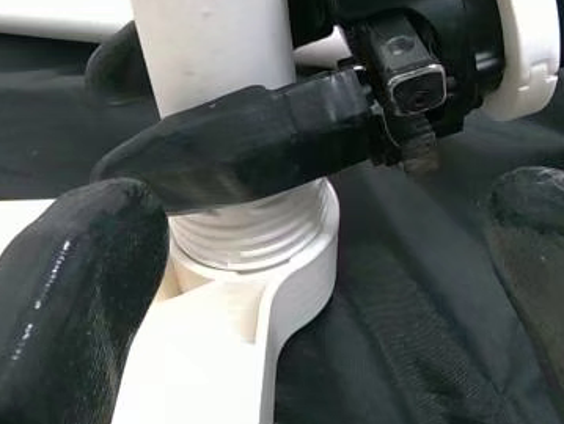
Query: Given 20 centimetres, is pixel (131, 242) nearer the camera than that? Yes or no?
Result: Yes.
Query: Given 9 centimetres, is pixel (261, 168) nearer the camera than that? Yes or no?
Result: No.
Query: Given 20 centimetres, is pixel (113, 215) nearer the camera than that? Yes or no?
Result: Yes.
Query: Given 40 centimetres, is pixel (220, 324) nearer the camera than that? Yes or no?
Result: Yes.
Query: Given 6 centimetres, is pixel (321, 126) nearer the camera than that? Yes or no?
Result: No.
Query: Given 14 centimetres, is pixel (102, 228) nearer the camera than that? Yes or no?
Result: Yes.
